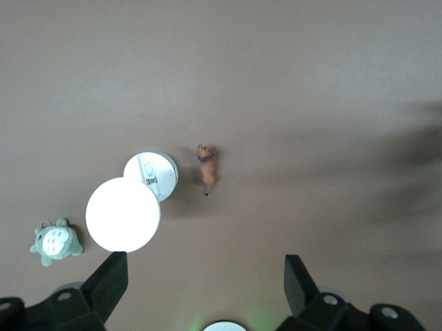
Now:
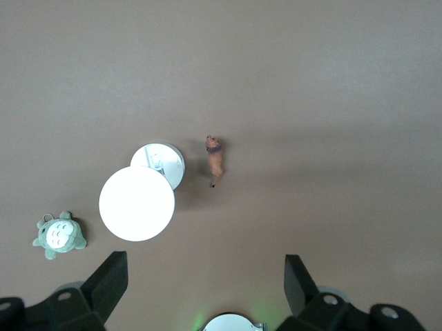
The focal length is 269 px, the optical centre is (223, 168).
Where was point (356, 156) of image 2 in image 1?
[352, 164]
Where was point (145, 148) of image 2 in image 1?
[138, 157]
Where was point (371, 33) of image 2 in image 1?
[366, 39]
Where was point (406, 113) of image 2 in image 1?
[404, 120]
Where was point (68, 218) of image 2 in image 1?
[64, 225]
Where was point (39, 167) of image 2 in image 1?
[35, 175]
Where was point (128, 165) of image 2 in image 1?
[121, 173]
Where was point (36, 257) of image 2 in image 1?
[33, 263]
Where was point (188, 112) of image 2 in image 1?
[180, 121]
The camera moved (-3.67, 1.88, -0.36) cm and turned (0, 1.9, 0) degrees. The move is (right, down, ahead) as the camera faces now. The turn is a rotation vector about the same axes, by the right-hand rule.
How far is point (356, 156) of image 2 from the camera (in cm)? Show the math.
In image 1: (352, 164)
Lens distortion: small
With the camera's turn undone = (352, 164) rotated by (0, -1.9, 0) degrees = (341, 164)
Shift in x = 341 - 356 = -15 px
Pixels from centre = 341 - 223 = 118 px
Depth = (focal length * move right - pixels from centre * move ahead) / shift = (269 * (-3.67) - 118 * (-0.36)) / (-15) = (-987.23 - (-42.48)) / (-15) = -944.75 / (-15) = 63.0 cm
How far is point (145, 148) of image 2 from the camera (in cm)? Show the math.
In image 1: (138, 157)
Lens distortion: small
With the camera's turn undone = (138, 157) rotated by (0, -1.9, 0) degrees = (128, 157)
Shift in x = 128 - 145 = -17 px
Pixels from centre = 128 - 223 = -95 px
Depth = (focal length * move right - pixels from centre * move ahead) / shift = (269 * (-3.67) - (-95) * (-0.36)) / (-17) = (-987.23 - 34.2) / (-17) = -1021.43 / (-17) = 60.1 cm
